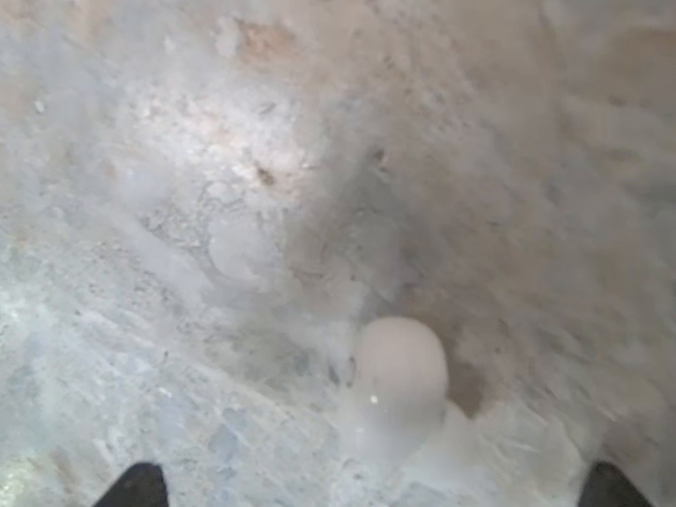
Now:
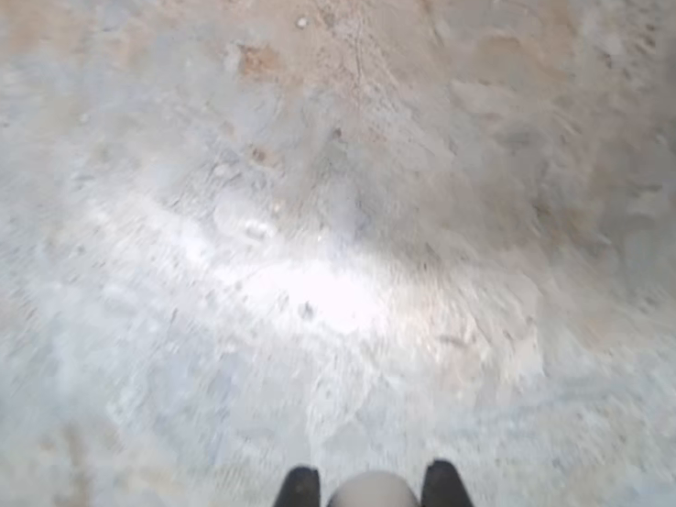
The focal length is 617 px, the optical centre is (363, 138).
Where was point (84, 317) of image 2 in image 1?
[63, 342]
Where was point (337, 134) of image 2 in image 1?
[378, 158]
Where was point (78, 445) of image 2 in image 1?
[68, 472]
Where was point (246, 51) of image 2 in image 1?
[247, 29]
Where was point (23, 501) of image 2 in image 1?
out of view
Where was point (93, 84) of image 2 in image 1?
[47, 62]
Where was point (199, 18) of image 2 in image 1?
out of view
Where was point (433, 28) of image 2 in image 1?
[537, 10]
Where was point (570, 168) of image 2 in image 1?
out of view
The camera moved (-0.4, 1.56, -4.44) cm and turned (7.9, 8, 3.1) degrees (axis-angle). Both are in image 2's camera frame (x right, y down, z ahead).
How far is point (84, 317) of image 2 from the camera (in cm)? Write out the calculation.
In image 1: (63, 342)
Lens distortion: small, but non-square pixels can throw off triangulation
Depth by eye ≈ 14.7 cm
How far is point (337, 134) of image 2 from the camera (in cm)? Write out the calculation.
In image 1: (378, 158)
Lens distortion: small
Corrected for the turn = (378, 158) rotated by (-7.9, -8, -3.1) degrees = (294, 246)
Shift in y = 246 − 134 = 112 px
Pixels from centre = 246 − 138 = 108 px
Depth = (focal length × move down − pixels from centre × move ahead) ÷ shift = (617 × 1.56 − 108 × (-4.44)) ÷ 112 = (962.52 − (-479.52)) ÷ 112 = 1442.04 ÷ 112 = 12.9 cm
